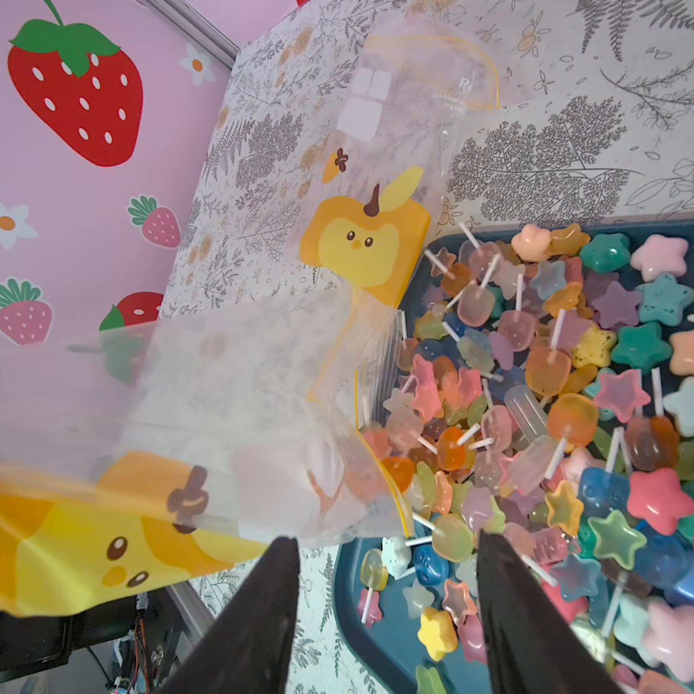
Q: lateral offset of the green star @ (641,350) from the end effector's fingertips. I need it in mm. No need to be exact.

Right: 118 mm

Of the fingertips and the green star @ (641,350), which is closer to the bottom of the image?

The fingertips

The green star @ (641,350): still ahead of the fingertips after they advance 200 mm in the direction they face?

No

